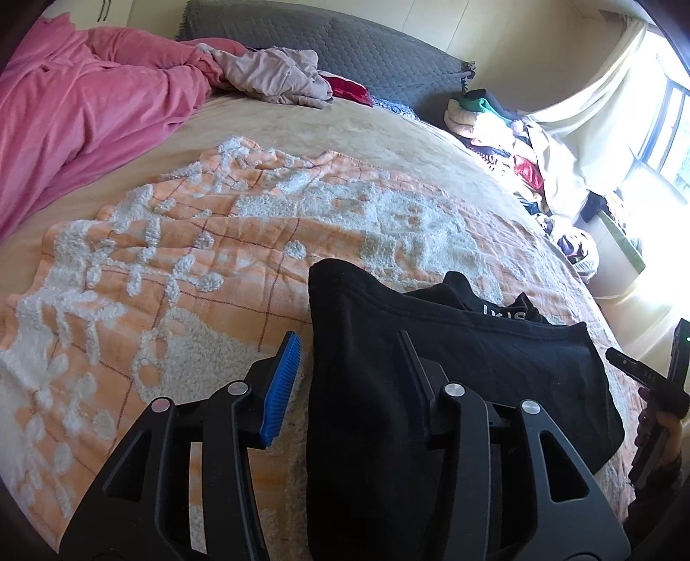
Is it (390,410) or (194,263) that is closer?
(390,410)

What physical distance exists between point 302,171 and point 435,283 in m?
0.232

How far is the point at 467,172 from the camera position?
808 millimetres

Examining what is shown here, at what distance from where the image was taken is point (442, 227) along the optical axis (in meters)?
0.387

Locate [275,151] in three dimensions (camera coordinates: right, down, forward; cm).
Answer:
(-10.5, -18.9, 36.7)

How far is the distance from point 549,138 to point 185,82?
2.068m

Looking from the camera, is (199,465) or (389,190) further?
(389,190)

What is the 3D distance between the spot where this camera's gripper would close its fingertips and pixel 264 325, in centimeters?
7.4

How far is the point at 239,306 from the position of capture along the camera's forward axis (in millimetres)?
181

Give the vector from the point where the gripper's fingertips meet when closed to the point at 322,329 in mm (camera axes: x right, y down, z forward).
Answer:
(-13, -2, 28)

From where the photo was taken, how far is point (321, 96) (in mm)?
847

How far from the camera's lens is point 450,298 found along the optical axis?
236 millimetres

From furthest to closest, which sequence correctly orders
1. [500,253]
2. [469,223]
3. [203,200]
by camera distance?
[469,223] > [500,253] > [203,200]

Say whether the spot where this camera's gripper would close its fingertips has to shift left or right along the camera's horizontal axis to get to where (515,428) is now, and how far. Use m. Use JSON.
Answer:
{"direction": "right", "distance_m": 0.053}

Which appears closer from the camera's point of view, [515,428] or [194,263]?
[515,428]

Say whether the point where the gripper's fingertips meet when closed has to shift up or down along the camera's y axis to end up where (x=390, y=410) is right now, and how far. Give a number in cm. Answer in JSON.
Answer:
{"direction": "down", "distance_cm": 3.8}

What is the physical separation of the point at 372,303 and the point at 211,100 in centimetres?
85.6

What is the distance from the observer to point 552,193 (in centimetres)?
133.8

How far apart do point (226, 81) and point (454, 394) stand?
1.022 m

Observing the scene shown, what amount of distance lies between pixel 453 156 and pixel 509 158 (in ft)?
2.461

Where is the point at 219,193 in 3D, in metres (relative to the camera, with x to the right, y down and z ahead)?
(-0.139, -0.091, 0.265)

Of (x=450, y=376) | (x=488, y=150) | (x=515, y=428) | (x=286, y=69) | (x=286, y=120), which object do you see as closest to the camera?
(x=515, y=428)

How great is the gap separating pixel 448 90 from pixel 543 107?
28.79 inches

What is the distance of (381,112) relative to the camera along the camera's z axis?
1.186 metres

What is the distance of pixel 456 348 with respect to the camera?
0.192 metres

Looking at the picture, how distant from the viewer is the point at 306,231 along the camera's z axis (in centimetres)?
25.1

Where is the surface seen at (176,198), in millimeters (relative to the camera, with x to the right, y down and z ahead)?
(-181, -82, 237)
